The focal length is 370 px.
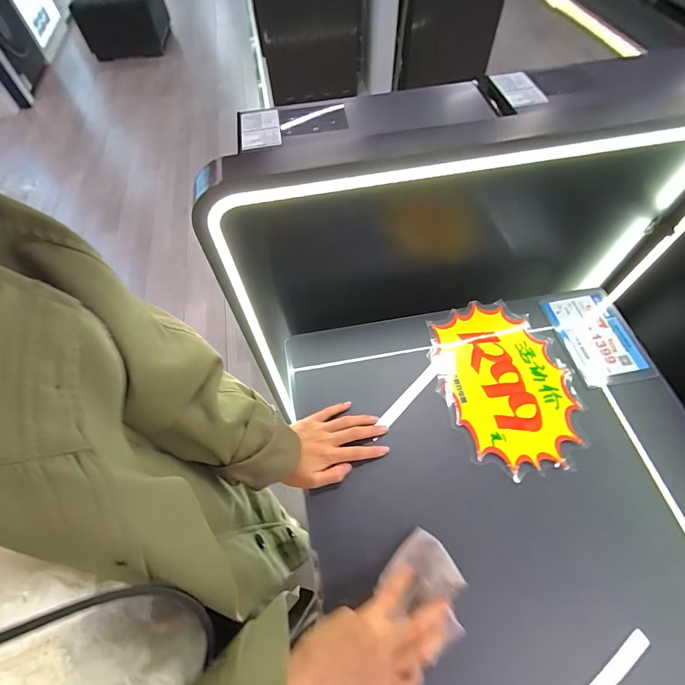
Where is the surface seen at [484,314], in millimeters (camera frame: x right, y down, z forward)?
(229, -44, 596)

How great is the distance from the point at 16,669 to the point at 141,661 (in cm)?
9.0

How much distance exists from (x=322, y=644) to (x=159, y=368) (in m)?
0.295

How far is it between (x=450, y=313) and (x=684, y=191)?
0.377 m

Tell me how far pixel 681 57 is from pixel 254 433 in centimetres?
144.4

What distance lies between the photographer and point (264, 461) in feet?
1.326

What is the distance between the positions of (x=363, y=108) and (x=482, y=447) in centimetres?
100.1

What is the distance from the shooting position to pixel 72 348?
203 millimetres

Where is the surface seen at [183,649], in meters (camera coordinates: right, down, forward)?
(-0.111, 0.215, 0.253)

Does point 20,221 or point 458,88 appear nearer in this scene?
point 20,221

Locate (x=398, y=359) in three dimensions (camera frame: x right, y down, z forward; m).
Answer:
(0.125, 0.038, 0.821)

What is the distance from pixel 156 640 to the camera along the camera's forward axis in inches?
9.94

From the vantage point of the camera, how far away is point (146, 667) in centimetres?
22.5

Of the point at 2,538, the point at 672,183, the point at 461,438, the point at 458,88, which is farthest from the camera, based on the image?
the point at 458,88

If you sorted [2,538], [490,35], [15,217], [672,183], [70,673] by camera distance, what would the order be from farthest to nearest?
1. [490,35]
2. [672,183]
3. [15,217]
4. [70,673]
5. [2,538]

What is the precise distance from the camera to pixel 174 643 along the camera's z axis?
0.254 m

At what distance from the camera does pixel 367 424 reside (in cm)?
49.4

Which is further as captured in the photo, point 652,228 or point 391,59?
point 391,59

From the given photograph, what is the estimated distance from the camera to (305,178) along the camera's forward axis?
0.403 meters

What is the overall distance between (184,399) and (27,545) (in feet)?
0.561

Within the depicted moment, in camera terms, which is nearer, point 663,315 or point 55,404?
point 55,404

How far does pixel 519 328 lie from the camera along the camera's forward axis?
58.2 cm

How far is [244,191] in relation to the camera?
398mm
